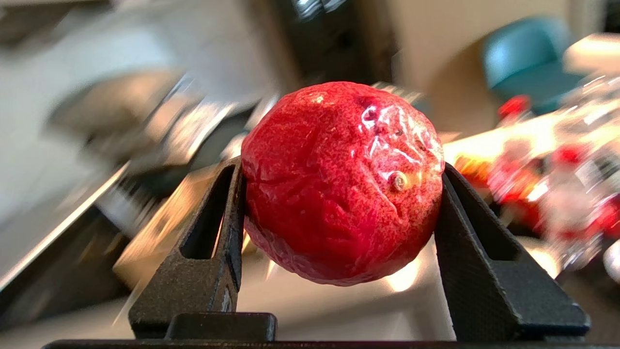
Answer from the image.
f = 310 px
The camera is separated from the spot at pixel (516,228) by 59.1 cm.
